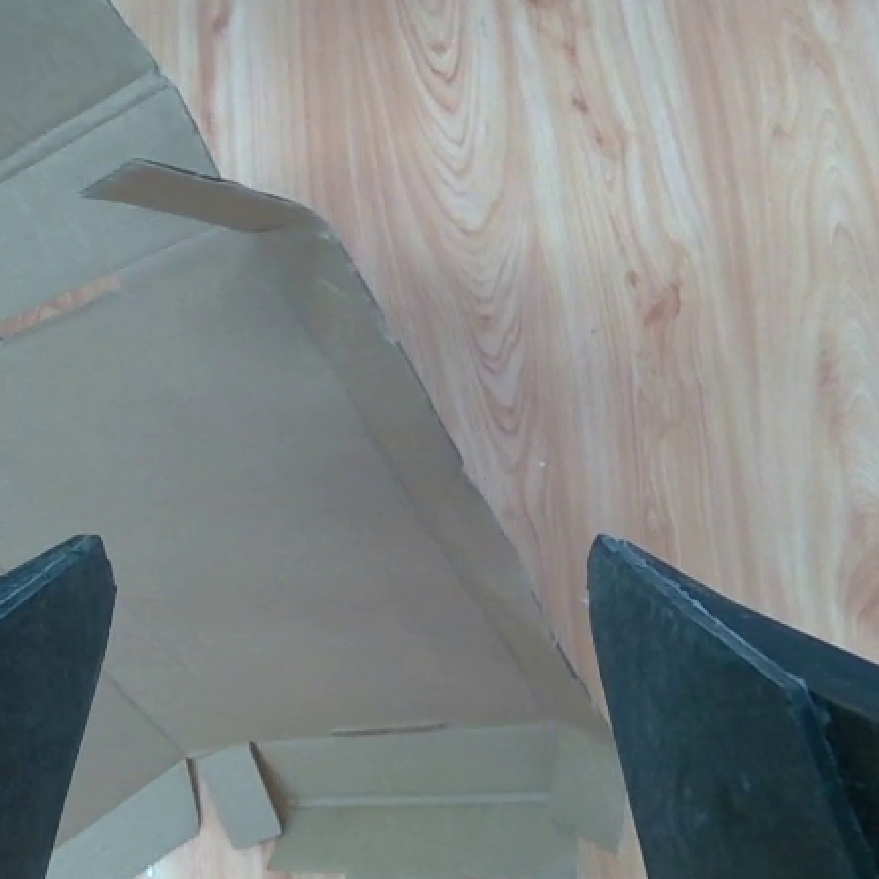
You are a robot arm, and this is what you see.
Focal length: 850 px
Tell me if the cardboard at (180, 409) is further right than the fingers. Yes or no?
No.
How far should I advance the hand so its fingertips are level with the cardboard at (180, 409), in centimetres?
7.9 cm.
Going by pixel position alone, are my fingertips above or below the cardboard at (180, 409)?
Below.
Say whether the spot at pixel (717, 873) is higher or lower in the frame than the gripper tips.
Lower.
